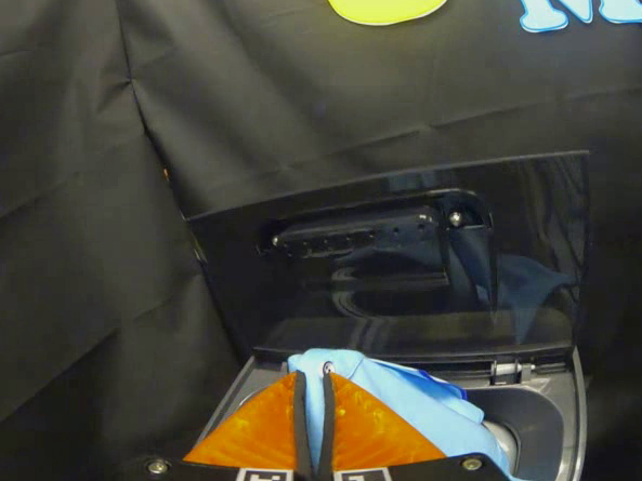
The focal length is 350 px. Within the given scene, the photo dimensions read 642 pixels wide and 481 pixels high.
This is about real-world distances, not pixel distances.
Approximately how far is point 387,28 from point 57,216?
0.793 meters

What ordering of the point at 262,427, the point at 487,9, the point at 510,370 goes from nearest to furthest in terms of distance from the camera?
the point at 262,427
the point at 510,370
the point at 487,9

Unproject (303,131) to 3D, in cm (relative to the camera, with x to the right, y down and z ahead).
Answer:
(-3.7, -26.7, 72.4)

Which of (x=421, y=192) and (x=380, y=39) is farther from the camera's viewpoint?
(x=380, y=39)

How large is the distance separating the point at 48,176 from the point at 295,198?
0.574m

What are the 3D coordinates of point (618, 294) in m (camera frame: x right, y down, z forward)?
(0.813, 0.180, 0.704)

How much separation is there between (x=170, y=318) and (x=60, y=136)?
50.8 cm

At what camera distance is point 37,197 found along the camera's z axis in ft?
1.688

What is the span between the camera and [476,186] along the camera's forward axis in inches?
9.32

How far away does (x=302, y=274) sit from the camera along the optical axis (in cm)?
33.7

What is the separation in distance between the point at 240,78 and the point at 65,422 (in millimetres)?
942

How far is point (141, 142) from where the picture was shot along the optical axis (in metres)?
0.673

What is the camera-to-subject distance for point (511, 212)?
23.4 cm

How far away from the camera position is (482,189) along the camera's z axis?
9.30 inches

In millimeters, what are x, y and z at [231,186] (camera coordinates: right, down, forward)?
(-199, -136, 759)

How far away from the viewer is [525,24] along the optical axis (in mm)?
508

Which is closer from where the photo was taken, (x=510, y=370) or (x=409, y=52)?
(x=510, y=370)

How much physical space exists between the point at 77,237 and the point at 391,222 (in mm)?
614

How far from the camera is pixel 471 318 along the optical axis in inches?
11.84

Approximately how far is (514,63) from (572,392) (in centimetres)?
68.8

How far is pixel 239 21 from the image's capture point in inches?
24.48

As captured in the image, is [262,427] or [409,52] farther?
[409,52]

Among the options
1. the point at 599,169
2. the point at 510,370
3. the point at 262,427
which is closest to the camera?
the point at 262,427
